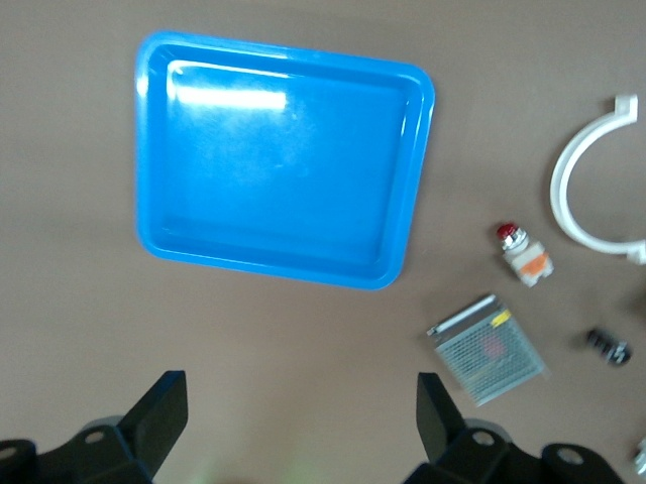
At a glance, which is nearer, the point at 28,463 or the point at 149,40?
the point at 28,463

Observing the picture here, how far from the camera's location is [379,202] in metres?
0.492

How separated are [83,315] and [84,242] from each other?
11.1 cm

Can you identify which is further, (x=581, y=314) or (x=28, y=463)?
(x=581, y=314)

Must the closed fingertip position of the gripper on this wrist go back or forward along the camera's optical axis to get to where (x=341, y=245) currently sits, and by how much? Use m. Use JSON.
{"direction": "forward", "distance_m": 0.345}

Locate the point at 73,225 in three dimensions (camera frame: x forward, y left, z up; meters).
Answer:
(0.519, 0.339, 0.028)

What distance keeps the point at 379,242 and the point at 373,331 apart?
12.9cm

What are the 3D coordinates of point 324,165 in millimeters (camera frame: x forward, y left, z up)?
(482, 2, 99)

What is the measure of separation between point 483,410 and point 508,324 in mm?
168

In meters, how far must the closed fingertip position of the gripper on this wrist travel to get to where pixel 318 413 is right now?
0.465

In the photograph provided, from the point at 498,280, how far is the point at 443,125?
8.44 inches

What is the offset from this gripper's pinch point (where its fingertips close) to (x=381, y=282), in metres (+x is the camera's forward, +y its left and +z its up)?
(0.325, -0.079, 0.017)

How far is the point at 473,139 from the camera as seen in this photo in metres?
0.465

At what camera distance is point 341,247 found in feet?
1.674

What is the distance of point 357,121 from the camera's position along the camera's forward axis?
465mm

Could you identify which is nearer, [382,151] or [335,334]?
[382,151]

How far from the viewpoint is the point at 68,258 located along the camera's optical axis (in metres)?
0.534

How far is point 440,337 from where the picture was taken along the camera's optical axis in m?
0.513

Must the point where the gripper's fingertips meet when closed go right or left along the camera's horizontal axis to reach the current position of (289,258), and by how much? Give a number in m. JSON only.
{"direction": "left", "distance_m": 0.037}

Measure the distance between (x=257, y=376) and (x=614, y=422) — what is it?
526 millimetres

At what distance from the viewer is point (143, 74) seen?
0.436 meters

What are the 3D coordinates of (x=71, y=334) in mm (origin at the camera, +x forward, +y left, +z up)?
(568, 374, -129)

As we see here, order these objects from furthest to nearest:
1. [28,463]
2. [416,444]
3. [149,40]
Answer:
1. [416,444]
2. [149,40]
3. [28,463]

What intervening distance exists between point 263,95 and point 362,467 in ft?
1.857

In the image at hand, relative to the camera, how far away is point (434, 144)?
46.9 cm

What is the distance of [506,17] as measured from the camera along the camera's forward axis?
0.426 m

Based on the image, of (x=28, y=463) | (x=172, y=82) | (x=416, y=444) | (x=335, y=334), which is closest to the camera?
(x=28, y=463)
